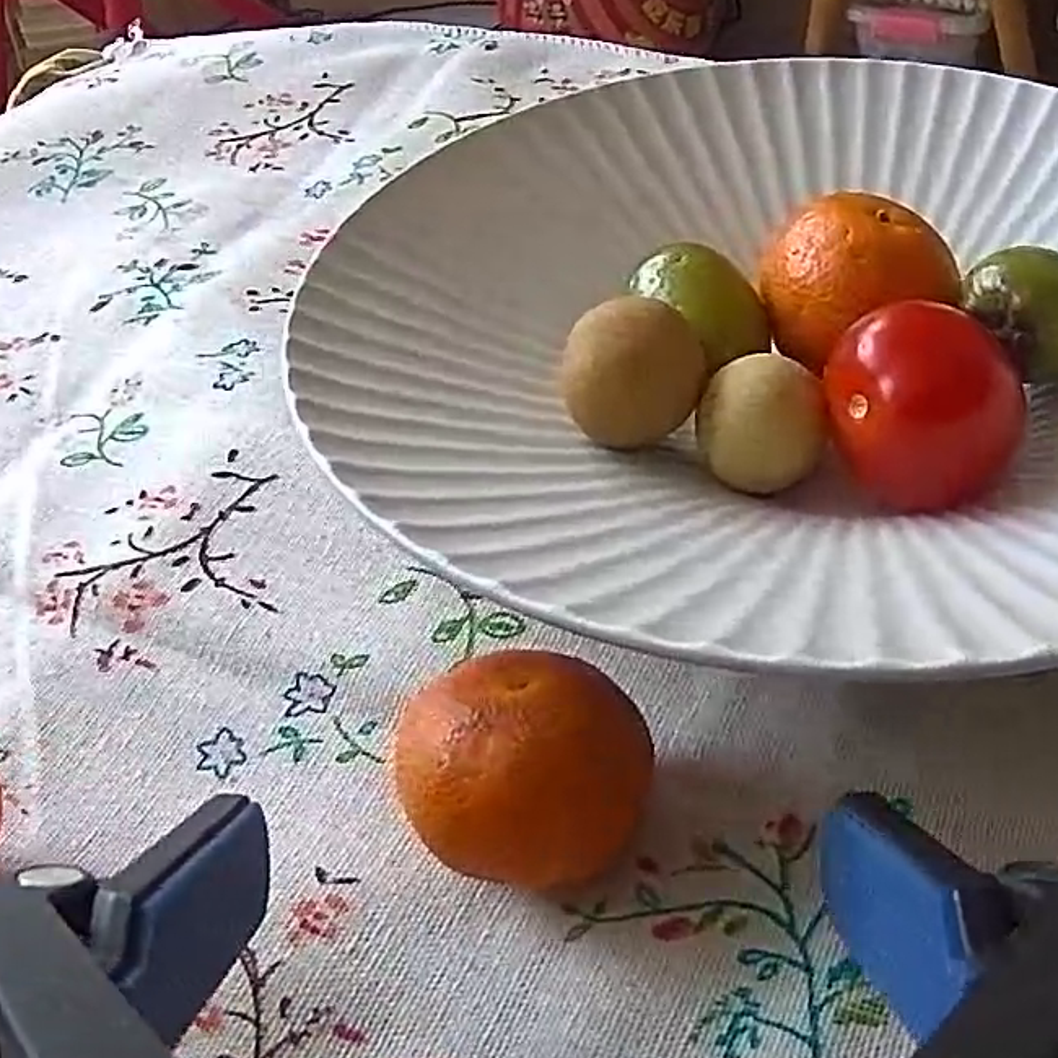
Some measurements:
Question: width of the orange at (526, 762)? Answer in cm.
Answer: approximately 3.7 cm

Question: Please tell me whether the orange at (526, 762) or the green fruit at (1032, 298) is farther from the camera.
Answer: the green fruit

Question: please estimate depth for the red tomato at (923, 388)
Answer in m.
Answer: approximately 0.199 m

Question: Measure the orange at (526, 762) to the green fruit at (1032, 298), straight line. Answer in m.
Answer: approximately 0.133 m

